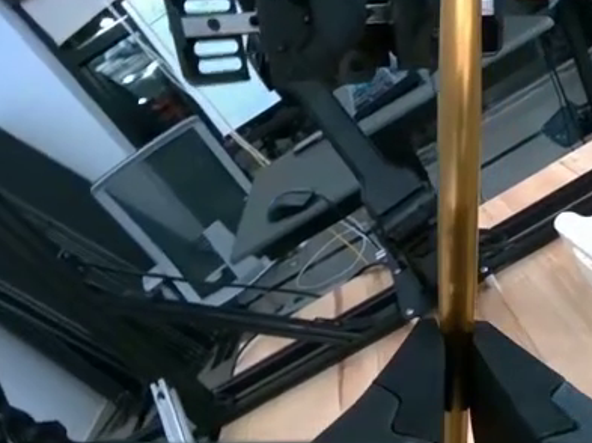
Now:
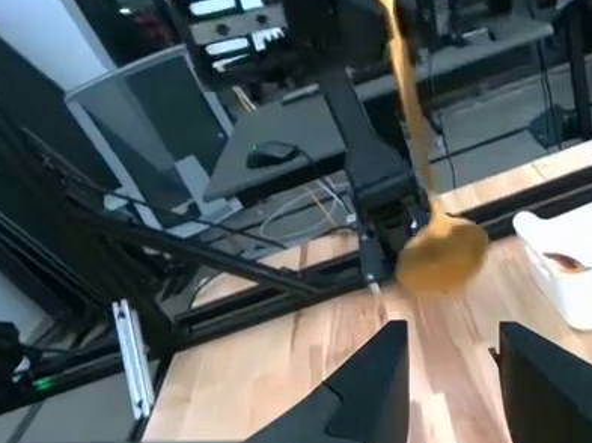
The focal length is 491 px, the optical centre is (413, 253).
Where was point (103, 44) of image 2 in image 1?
[122, 133]
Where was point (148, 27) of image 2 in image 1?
[164, 112]
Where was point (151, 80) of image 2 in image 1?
[169, 157]
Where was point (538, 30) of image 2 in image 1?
[537, 25]
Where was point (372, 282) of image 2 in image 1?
[413, 317]
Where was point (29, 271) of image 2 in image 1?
[85, 361]
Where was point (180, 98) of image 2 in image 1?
[197, 168]
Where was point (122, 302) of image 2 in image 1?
[160, 382]
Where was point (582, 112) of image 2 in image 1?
out of view
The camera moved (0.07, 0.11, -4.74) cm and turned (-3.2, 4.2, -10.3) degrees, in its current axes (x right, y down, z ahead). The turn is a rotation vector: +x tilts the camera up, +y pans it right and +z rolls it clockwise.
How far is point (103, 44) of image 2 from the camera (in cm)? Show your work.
In image 1: (122, 133)
Lens distortion: small
Corrected for the turn = (122, 133) rotated by (3.2, -4.2, 10.3) degrees = (96, 40)
Parallax in x = 96 − 103 = -7 px, too small to triangulate
Estimated depth ≈ 302.5 cm
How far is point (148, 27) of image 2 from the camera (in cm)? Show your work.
In image 1: (164, 112)
Lens distortion: small
Corrected for the turn = (164, 112) rotated by (3.2, -4.2, 10.3) degrees = (145, 27)
Parallax in x = 145 − 148 = -3 px, too small to triangulate
Estimated depth ≈ 313.4 cm
